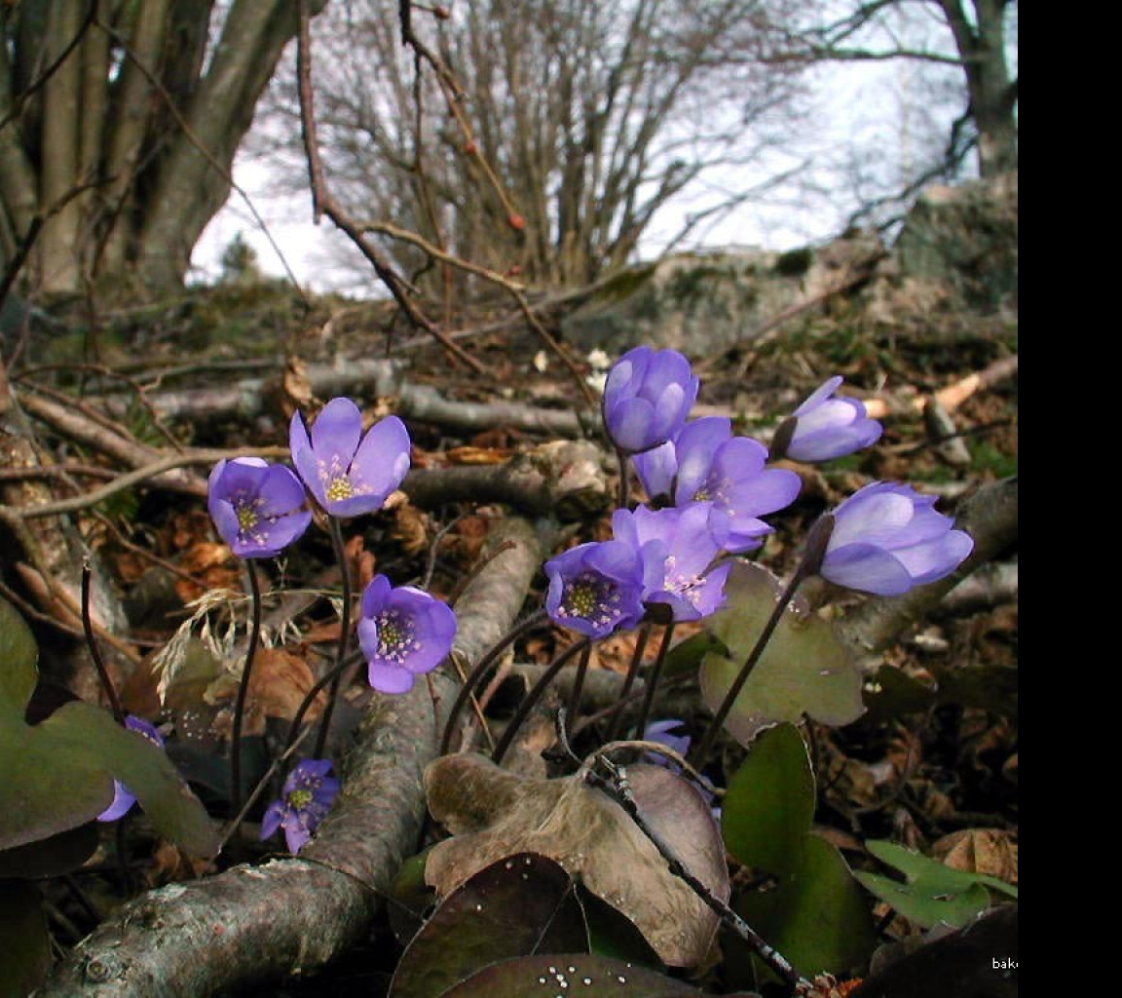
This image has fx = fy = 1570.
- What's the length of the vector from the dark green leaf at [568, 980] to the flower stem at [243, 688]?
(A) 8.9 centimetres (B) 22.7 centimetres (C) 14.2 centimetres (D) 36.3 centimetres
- C
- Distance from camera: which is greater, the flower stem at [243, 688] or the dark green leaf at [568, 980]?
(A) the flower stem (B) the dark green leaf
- A
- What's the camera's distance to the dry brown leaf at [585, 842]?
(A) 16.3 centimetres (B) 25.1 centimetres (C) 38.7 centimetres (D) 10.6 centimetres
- C
